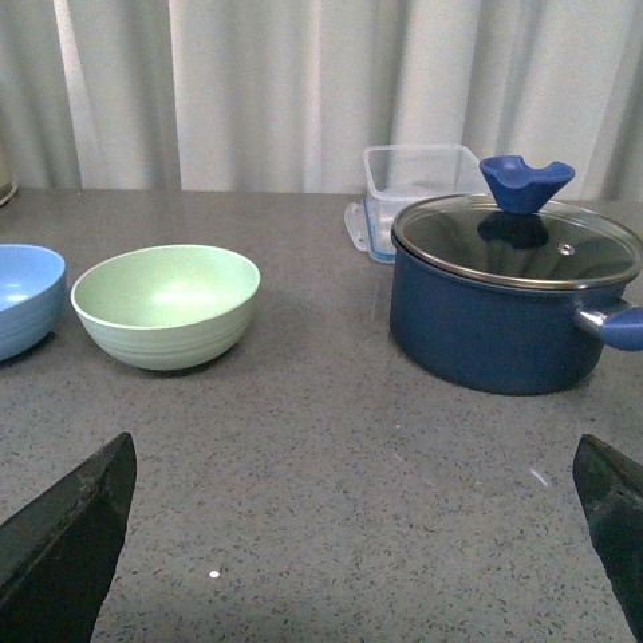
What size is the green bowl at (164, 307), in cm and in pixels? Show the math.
True size ≈ 12.5 cm
Opposite edges: (74, 307), (253, 307)
Size in pixels = 253 - 74 = 179 px
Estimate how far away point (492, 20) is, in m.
0.65
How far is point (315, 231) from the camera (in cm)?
64.7
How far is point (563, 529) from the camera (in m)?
0.27
